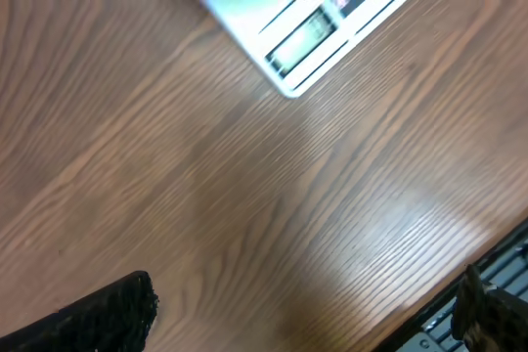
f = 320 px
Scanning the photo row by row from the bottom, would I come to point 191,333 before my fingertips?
Yes.
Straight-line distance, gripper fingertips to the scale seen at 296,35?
0.24 m.
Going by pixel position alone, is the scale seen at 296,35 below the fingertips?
No.
